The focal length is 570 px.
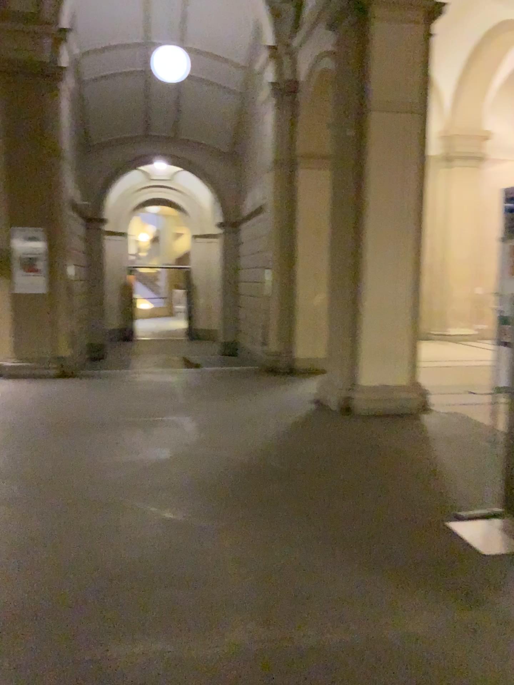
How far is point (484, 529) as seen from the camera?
3055 millimetres

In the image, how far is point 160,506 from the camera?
3506mm

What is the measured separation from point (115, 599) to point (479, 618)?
61.2 inches

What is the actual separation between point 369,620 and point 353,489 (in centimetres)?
148

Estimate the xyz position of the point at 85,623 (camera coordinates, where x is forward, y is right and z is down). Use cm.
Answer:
(232, -69, 117)

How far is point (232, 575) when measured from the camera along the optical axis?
2.70 metres

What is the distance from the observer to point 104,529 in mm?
3152

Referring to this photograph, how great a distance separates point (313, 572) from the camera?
2742mm

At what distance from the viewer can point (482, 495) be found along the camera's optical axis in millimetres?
3766

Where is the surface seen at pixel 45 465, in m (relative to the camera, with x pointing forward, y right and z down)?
(4.20, -1.55, 0.96)

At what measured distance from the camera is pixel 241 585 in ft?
8.57

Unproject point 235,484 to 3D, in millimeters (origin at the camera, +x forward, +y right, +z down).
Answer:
(3904, -139, 1021)

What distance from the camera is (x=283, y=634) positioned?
2270 millimetres

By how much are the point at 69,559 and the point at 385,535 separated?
5.48ft

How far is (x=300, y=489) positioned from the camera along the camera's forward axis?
382cm
